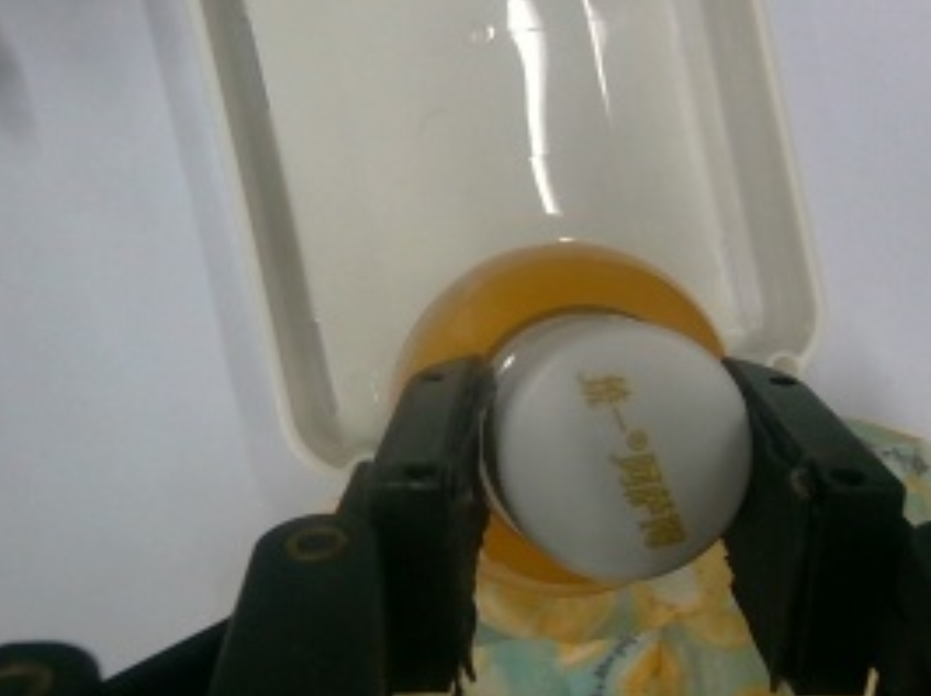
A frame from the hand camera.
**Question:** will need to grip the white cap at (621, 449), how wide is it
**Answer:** approximately 0.031 meters

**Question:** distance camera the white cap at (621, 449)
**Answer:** approximately 0.090 meters

